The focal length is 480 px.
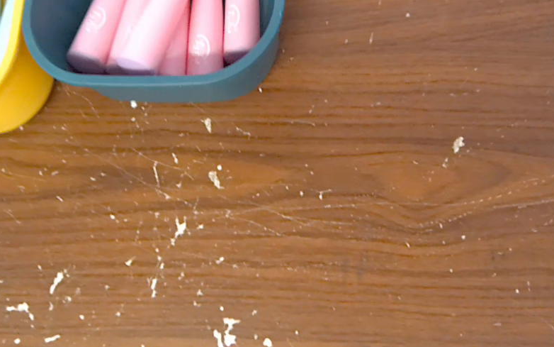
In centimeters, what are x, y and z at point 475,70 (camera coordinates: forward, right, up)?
(32.9, 13.6, 6.7)

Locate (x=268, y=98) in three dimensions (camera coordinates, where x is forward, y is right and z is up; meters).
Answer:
(0.338, -0.006, 0.051)

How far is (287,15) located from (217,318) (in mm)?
203

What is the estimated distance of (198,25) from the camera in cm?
32.4

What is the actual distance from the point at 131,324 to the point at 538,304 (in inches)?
9.78

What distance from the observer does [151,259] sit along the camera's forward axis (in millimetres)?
322

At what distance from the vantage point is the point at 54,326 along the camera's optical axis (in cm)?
31.9

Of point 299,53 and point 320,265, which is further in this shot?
point 299,53

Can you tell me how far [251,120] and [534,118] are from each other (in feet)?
0.61

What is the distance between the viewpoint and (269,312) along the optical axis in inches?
12.21

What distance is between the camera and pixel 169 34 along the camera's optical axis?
1.036 ft

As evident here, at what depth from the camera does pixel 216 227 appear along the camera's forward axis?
32.3cm

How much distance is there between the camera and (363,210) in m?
0.32

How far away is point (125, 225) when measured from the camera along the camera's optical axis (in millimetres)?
328

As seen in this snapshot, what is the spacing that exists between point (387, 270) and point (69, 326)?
20.8cm

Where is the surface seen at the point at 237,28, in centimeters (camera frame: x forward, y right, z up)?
(31.5, -2.6, 9.2)

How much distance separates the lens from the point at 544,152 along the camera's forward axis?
315 millimetres

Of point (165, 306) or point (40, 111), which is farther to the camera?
point (40, 111)

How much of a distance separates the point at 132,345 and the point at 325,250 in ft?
0.44
